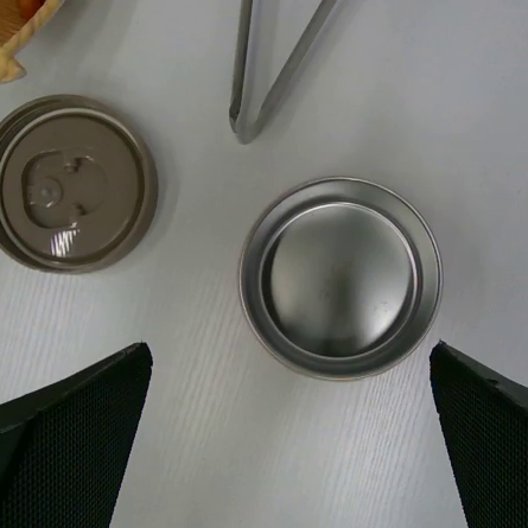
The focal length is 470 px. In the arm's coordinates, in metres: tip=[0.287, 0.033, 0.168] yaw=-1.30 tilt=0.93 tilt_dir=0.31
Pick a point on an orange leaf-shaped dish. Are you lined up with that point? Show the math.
Orange leaf-shaped dish: pixel (5, 30)
Where the gripper would land if it went straight down: (302, 333)
Gap right in the image ≈ -0.180 m
Gap up in the image ≈ 0.182 m
Image right, in the arm's axes = (cos(yaw), sin(yaw)) = (cos(-1.30), sin(-1.30)) = (0.267, -0.964)
Image up, in the arm's axes = (-sin(yaw), cos(yaw)) = (0.964, 0.267)
Move = gap right × image right + gap up × image up = -0.180 × (0.267, -0.964) + 0.182 × (0.964, 0.267) = (0.127, 0.222) m
New position = tip + move = (0.287, 0.033) + (0.127, 0.222) = (0.414, 0.255) m
Distance to move = √(0.127² + 0.222²) = 0.256 m
Lined up (within 0.02 m)? 0.256 ≥ 0.02, so no
